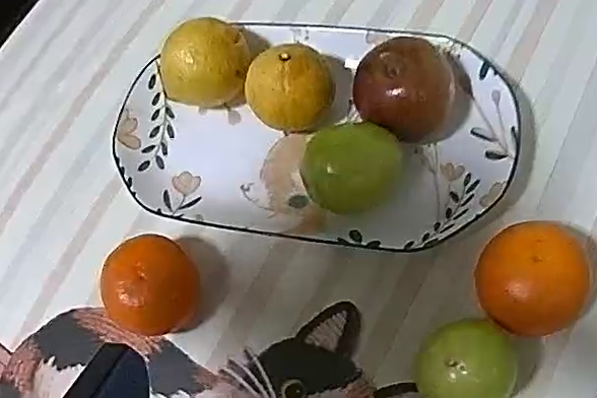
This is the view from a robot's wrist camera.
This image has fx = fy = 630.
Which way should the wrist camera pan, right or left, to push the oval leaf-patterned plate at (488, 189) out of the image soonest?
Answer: left
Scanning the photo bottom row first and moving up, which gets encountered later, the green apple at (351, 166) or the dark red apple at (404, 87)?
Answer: the dark red apple
